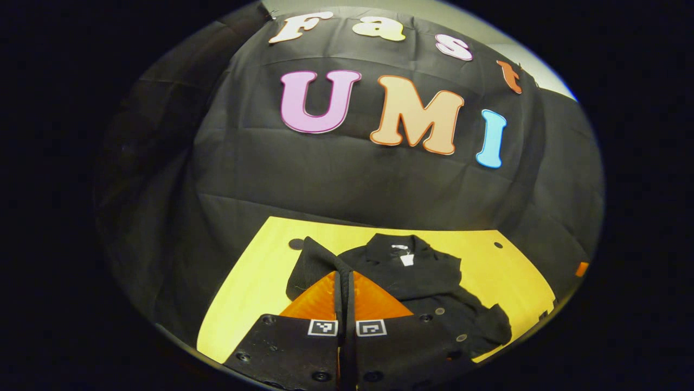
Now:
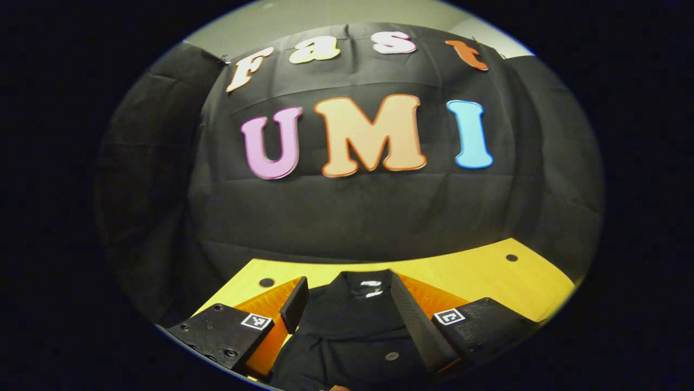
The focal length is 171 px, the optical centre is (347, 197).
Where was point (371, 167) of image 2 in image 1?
[412, 143]
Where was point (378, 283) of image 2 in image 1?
[406, 247]
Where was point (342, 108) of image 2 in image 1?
[403, 87]
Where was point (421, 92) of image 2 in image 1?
[466, 95]
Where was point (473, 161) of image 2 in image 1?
[488, 160]
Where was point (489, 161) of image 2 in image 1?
[498, 164]
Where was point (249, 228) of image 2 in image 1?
[266, 183]
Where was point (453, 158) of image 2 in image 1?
[474, 154]
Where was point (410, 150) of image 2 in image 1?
[446, 138]
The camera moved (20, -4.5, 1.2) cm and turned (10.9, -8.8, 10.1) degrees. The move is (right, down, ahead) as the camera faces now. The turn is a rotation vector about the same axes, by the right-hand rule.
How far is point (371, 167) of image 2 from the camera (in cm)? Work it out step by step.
In image 1: (412, 143)
Lens distortion: too large to triangulate
Depth by eye ≈ 51.9 cm
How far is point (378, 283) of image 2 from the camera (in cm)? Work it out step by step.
In image 1: (406, 247)
Lens distortion: too large to triangulate
Depth by eye ≈ 39.4 cm
